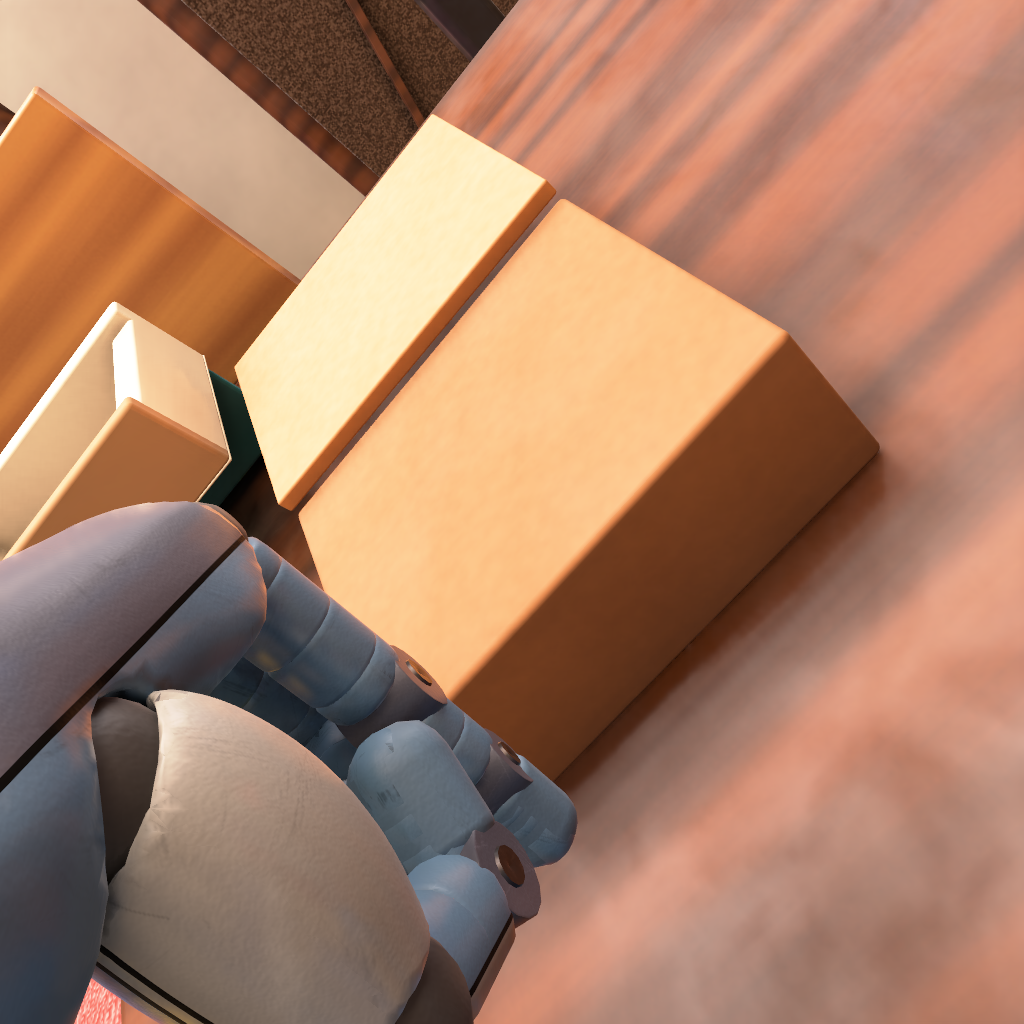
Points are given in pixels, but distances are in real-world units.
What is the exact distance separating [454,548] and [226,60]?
1.30 m

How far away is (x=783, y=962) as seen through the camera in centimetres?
17.0

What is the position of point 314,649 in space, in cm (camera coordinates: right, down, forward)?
(-2.8, 2.0, 12.3)

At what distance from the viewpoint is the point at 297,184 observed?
2262 mm

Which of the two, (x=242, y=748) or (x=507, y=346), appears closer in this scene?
(x=242, y=748)

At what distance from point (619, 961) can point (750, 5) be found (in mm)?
326

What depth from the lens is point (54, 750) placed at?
2.60 inches

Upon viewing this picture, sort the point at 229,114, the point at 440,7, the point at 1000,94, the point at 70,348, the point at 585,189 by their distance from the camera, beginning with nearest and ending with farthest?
the point at 1000,94 < the point at 585,189 < the point at 70,348 < the point at 440,7 < the point at 229,114

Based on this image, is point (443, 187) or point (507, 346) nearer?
point (507, 346)

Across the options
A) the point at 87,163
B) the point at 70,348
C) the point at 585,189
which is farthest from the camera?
the point at 70,348

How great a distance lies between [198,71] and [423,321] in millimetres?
2154

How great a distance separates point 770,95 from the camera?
29.4cm

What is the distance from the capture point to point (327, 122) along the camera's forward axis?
134.7 cm

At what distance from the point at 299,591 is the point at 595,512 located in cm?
8.2

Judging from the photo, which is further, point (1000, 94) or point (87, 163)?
point (87, 163)

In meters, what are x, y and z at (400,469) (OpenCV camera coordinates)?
(-0.032, -0.012, 0.250)

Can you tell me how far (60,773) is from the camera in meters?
0.07

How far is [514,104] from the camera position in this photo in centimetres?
42.7

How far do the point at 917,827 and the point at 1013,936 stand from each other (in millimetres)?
23

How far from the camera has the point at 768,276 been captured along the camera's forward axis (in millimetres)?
256

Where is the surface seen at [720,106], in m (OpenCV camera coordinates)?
(0.075, -0.145, 0.310)

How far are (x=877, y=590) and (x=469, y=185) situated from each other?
0.18 m

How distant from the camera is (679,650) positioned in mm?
216
